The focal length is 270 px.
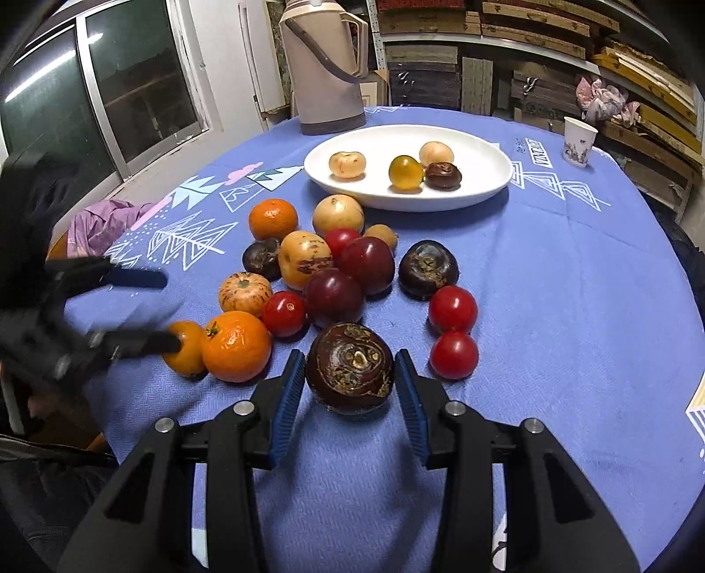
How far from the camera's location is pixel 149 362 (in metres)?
0.176

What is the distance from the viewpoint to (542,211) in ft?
0.786

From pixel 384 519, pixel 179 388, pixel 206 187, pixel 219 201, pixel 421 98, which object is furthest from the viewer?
pixel 421 98

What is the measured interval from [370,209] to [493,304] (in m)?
0.159

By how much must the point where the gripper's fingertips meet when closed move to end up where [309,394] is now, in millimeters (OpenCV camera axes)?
(-24, 24, 21)

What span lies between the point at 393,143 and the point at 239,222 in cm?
26.1

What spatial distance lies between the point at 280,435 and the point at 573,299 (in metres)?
0.221

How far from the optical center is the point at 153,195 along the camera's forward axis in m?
1.017

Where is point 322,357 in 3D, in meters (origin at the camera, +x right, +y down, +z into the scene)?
(-0.011, 0.029, 0.113)

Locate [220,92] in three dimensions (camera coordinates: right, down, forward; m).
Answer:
(-0.704, -1.095, 1.074)

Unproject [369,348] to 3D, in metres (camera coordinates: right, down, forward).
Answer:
(0.009, 0.025, 0.115)

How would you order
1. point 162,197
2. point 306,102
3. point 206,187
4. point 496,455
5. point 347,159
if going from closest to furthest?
point 496,455 < point 347,159 < point 206,187 < point 306,102 < point 162,197

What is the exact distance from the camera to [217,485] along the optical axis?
46 mm

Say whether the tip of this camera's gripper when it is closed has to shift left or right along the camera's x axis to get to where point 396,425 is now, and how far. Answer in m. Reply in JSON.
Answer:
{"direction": "right", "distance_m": 0.025}

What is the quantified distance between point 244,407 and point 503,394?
13.6cm

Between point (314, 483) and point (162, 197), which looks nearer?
point (314, 483)

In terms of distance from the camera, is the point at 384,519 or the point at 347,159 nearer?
the point at 384,519

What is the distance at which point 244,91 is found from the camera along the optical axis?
1175mm

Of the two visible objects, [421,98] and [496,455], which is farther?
[421,98]

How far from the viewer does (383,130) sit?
1.239ft

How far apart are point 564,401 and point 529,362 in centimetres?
3.6

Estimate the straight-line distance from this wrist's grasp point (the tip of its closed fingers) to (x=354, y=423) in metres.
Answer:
0.037

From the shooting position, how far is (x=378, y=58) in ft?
3.533

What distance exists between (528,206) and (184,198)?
0.529 metres

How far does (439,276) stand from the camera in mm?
176

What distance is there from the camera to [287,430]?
0.272 ft

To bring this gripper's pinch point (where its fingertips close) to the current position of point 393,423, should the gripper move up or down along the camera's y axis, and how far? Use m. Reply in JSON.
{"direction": "down", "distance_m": 0.035}
